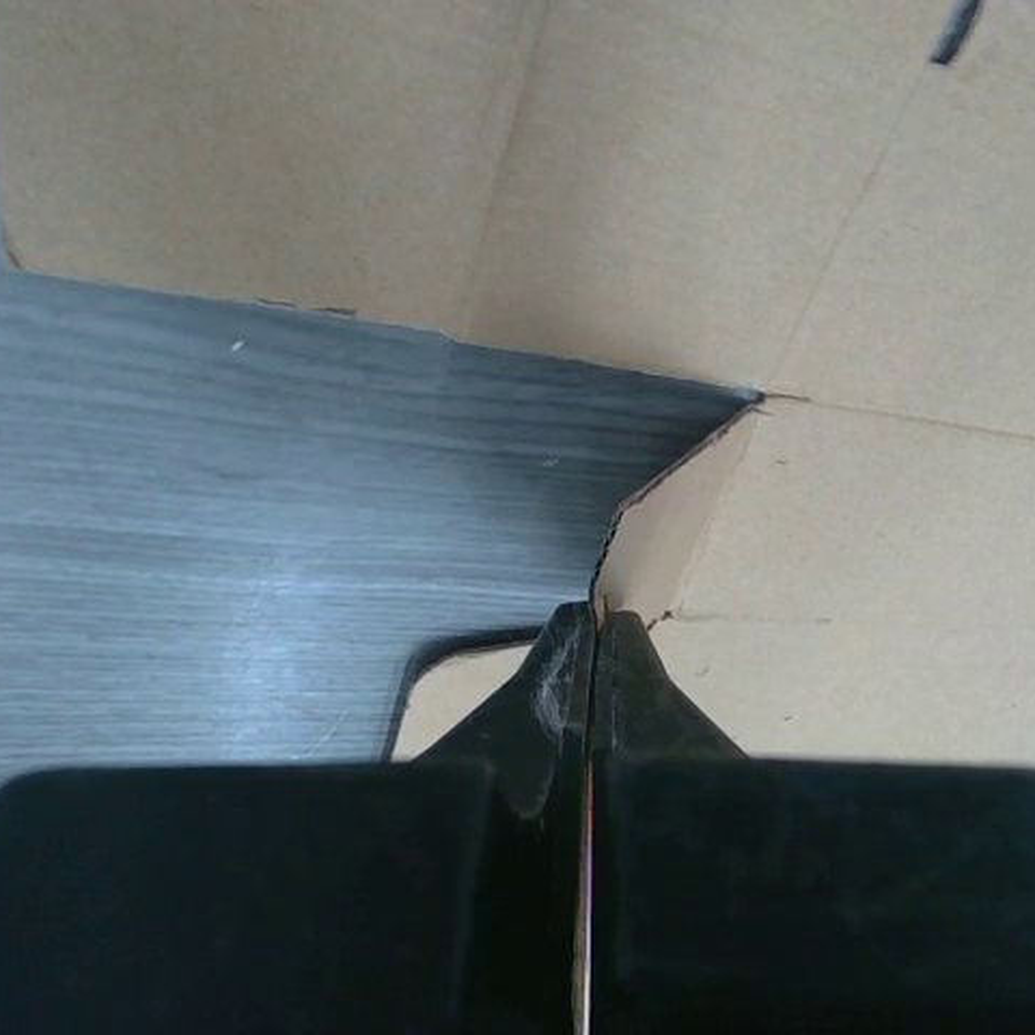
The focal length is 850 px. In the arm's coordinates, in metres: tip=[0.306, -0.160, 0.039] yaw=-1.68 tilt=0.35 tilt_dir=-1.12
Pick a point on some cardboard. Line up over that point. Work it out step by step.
Cardboard: pixel (986, 529)
Where the gripper would land: (544, 523)
Offset right in the picture ≈ 0.111 m
Offset up in the picture ≈ -0.025 m
Picture right, in the arm's axes = (cos(yaw), sin(yaw)) = (cos(-1.68), sin(-1.68)) = (-0.109, -0.994)
Picture up, in the arm's axes = (-sin(yaw), cos(yaw)) = (0.994, -0.109)
Move = offset right * picture right + offset up * picture up = 0.111 * (-0.109, -0.994) + (-0.025) * (0.994, -0.109) = (-0.037, -0.108) m
Target = tip + move = (0.306, -0.160) + (-0.037, -0.108) = (0.269, -0.268) m
Distance to move = sqrt((-0.037)^2 + (-0.108)^2) = 0.114 m
Lined up already (within 0.02 m)? 0.114 >= 0.02, so no
